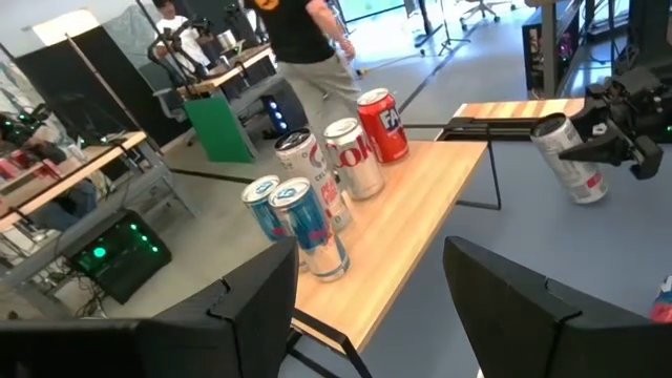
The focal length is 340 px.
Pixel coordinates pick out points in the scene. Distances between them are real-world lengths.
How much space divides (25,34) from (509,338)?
10.582 ft

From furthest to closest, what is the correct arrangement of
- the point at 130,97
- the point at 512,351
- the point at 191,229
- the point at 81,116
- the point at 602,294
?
1. the point at 130,97
2. the point at 191,229
3. the point at 81,116
4. the point at 602,294
5. the point at 512,351

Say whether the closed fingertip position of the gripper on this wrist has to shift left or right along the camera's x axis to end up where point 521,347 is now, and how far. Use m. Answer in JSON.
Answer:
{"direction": "right", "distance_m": 0.027}

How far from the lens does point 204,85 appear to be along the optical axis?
2010mm

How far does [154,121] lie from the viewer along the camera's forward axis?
2708 mm

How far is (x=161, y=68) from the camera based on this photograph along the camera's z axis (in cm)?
240.6

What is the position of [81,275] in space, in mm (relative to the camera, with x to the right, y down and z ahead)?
(-1447, 474, 1883)

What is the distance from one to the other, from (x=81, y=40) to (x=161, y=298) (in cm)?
189.8

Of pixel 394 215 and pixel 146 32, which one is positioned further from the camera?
pixel 146 32

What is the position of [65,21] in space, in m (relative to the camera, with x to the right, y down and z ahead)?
(-1.891, -1.172, 2.321)

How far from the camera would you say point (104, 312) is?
1.826 meters

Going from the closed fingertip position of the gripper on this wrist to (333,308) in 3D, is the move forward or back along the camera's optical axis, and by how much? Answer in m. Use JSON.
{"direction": "forward", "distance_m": 0.260}

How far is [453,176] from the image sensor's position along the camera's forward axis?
0.455 m

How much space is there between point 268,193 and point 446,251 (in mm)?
283

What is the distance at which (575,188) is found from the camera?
524 millimetres

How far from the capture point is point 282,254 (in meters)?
0.090

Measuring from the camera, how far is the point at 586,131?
1.705 feet

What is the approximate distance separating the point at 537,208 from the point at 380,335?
1.125 feet

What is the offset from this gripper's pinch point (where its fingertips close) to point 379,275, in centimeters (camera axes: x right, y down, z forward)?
(3.5, 7.5, 27.0)

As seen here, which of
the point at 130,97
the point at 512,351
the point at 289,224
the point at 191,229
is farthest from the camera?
the point at 130,97

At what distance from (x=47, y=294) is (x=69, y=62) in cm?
157.6

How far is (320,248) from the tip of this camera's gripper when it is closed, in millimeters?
268

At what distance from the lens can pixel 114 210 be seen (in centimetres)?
185.6

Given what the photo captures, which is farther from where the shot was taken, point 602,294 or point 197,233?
point 197,233

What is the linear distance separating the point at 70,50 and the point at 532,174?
115.60 inches

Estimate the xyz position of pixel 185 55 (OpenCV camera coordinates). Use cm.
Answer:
(-91.5, -80.8, 200.3)

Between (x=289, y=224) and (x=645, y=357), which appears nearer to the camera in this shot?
(x=645, y=357)
